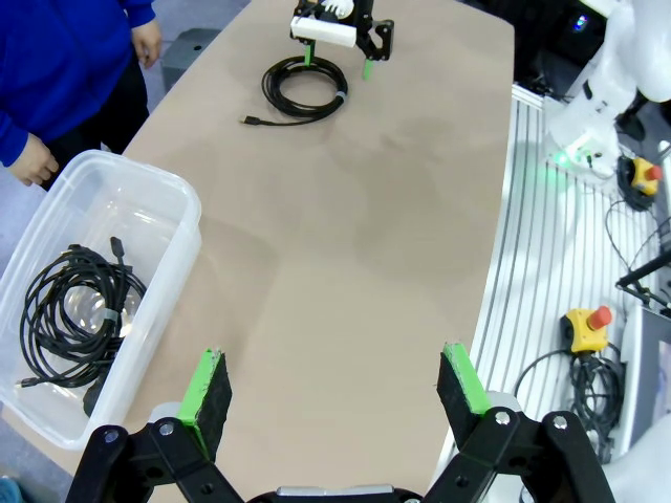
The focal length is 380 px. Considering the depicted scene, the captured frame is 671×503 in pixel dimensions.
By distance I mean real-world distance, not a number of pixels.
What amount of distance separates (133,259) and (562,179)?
0.89 m

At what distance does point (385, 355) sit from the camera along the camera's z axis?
0.47m

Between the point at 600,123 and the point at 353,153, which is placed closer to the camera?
the point at 353,153

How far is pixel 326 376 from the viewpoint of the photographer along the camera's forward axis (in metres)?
0.45

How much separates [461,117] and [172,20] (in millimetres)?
2192

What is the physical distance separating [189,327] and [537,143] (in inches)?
33.59

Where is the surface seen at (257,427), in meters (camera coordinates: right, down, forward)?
(-0.093, 0.202, 0.420)

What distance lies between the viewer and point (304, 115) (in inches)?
22.79

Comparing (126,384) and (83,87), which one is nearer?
(126,384)

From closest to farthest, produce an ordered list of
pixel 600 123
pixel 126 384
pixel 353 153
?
pixel 126 384 → pixel 353 153 → pixel 600 123

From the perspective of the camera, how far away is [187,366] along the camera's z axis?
1.436 ft

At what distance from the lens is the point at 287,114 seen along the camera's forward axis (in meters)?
0.59

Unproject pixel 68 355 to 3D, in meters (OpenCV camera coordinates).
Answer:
(-0.318, 0.116, 0.366)

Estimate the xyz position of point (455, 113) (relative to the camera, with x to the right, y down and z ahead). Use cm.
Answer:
(21.5, -25.9, 62.2)

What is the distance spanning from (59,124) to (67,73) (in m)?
0.12

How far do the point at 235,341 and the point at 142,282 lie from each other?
15.1 cm

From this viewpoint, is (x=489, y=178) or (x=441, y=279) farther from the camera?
(x=489, y=178)

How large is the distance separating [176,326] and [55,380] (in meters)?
0.18

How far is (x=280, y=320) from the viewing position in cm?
47.0

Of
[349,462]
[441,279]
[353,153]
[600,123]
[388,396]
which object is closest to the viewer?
[349,462]

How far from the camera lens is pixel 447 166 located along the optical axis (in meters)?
0.58

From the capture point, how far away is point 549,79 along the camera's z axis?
2.01 m

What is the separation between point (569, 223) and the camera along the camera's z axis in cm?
73.9
